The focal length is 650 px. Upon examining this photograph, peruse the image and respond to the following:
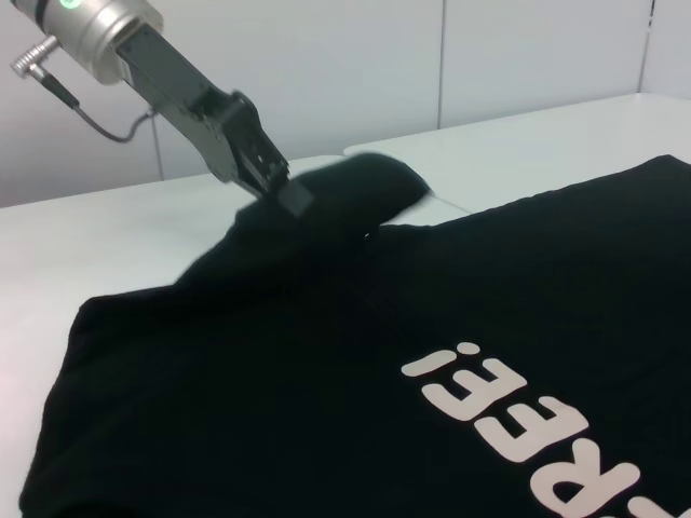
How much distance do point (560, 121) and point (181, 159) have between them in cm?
54.1

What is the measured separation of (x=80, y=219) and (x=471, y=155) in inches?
17.88

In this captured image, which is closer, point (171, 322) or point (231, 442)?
point (231, 442)

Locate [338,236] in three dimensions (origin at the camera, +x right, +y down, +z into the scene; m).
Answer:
(-0.010, -0.017, 0.478)

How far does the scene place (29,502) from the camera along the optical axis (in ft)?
0.973

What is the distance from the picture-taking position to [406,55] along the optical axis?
34.67 inches

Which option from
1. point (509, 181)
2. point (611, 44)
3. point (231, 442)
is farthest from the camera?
point (611, 44)

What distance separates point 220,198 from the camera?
692mm

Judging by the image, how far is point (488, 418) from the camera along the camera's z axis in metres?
0.346

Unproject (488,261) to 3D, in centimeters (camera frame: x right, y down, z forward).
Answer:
(10.9, 0.1, 52.2)

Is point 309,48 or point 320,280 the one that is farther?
point 309,48

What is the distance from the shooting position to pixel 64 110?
2.366 feet

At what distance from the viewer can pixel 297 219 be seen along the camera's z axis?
1.505ft

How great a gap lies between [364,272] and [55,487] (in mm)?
267

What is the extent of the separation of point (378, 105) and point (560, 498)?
2.226ft

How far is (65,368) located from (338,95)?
564mm

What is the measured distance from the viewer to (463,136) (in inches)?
35.48

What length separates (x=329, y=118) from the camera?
0.866 metres

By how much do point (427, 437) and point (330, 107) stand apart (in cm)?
60.7

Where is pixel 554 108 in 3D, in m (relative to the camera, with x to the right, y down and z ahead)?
(0.319, -0.240, 1.038)

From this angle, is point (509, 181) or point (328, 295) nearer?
point (328, 295)

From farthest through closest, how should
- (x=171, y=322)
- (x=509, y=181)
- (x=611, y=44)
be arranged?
(x=611, y=44) → (x=509, y=181) → (x=171, y=322)

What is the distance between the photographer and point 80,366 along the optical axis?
1.302 feet
